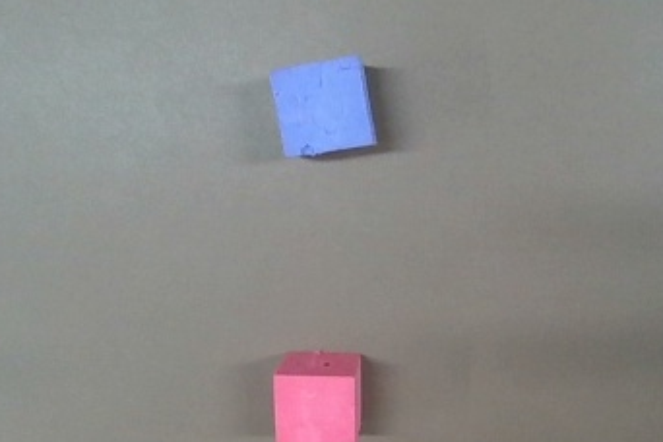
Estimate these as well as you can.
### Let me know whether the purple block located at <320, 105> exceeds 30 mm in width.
Yes

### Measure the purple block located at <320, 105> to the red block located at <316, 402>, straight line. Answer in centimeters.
21.1 cm

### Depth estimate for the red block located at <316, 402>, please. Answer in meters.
0.554 m

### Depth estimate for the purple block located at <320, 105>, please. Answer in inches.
19.9 in

